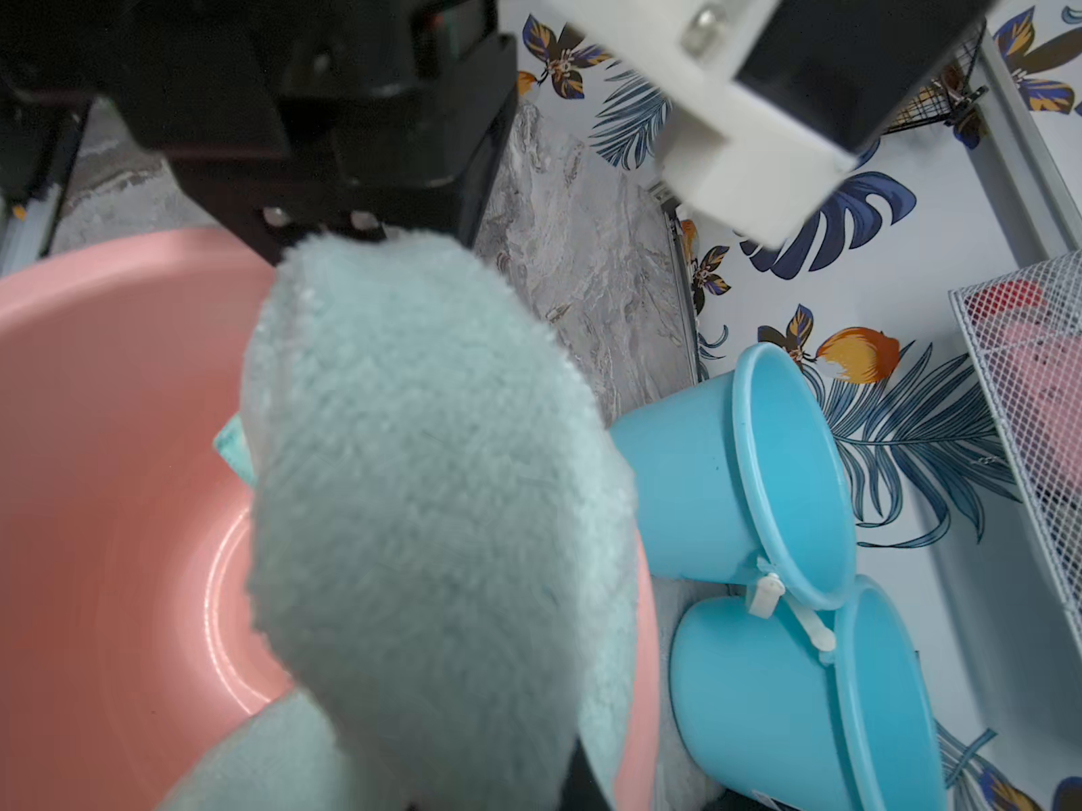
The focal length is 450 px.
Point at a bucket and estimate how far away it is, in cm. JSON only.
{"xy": [816, 736], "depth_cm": 35.9}
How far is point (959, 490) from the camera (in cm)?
50.2
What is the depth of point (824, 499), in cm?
46.3
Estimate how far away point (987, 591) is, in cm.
47.2
